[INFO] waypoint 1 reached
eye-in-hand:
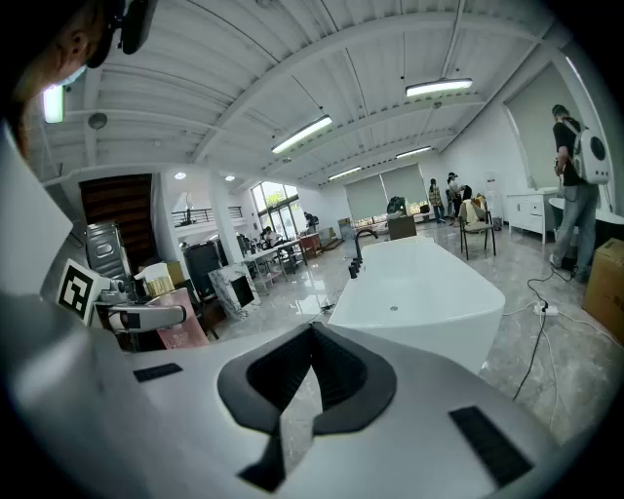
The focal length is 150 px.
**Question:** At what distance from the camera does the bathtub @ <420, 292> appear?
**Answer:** 118 centimetres.

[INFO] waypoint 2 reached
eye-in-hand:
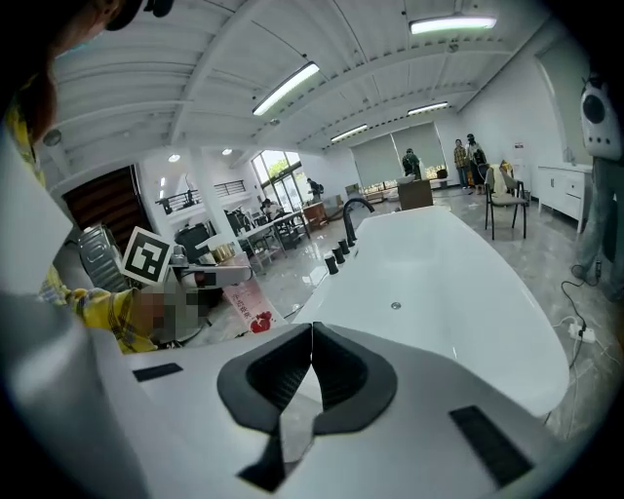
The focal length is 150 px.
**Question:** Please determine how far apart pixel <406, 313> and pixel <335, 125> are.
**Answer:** 496 centimetres.

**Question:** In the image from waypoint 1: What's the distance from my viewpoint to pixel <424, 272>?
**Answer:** 127 centimetres.

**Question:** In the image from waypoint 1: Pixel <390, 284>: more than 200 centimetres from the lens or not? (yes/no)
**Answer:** No.

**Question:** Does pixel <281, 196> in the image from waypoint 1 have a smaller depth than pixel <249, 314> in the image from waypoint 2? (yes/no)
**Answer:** No.

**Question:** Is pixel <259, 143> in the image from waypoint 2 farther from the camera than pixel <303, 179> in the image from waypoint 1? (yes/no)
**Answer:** No.

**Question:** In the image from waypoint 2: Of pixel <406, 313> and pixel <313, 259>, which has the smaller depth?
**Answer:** Pixel <406, 313>.

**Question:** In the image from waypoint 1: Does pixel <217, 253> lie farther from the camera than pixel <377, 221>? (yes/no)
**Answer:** No.

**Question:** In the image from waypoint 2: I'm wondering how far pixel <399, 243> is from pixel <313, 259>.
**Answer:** 144 centimetres.

